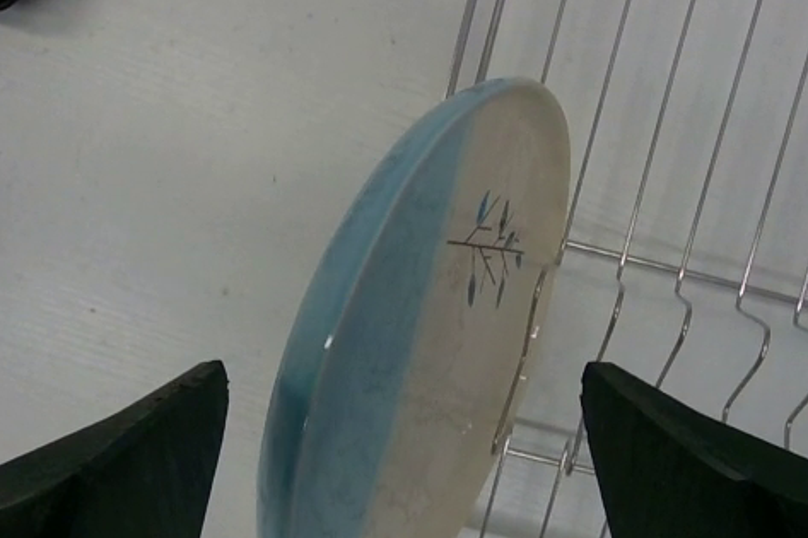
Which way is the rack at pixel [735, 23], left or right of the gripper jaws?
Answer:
Right
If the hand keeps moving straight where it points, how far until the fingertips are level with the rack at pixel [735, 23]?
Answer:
About 23.1 cm
